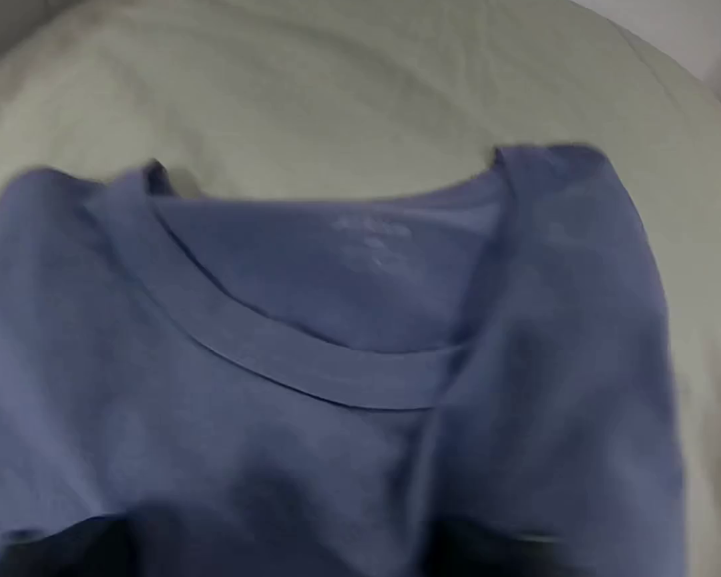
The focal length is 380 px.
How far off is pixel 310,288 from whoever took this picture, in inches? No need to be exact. Estimated at 5in.
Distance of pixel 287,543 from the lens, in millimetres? I'd say 88mm.
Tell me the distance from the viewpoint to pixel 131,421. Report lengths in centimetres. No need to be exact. Around 9cm.
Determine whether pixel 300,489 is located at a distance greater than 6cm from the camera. Yep
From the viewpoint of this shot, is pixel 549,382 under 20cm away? Yep
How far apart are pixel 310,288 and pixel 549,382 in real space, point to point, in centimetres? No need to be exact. It's about 9cm.
